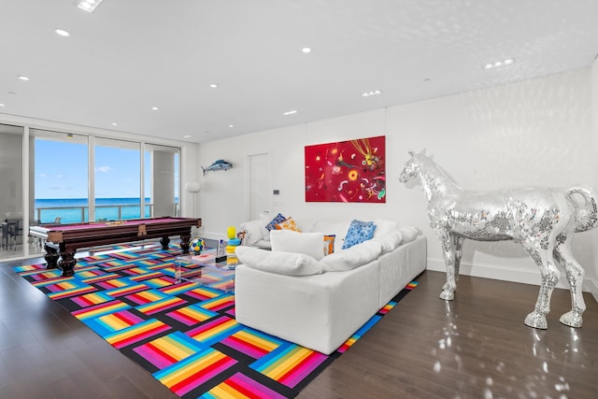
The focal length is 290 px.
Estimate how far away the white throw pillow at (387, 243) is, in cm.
326.0
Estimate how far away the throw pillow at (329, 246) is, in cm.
413.1
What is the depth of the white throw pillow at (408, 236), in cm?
389.3
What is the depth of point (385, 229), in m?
4.38
